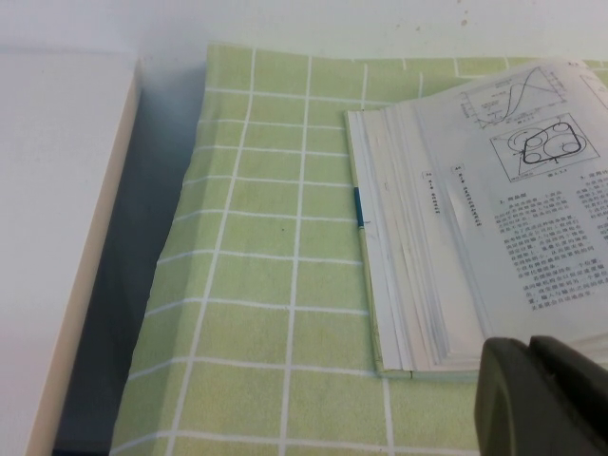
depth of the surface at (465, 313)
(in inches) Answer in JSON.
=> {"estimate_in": 12}
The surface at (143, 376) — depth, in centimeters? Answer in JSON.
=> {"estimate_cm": 29}
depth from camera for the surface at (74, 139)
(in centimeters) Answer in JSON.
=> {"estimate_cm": 46}
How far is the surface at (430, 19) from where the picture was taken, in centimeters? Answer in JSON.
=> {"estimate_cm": 55}
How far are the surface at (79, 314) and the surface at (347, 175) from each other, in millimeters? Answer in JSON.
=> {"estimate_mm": 206}
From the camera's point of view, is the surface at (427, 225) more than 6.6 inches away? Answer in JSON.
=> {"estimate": true}
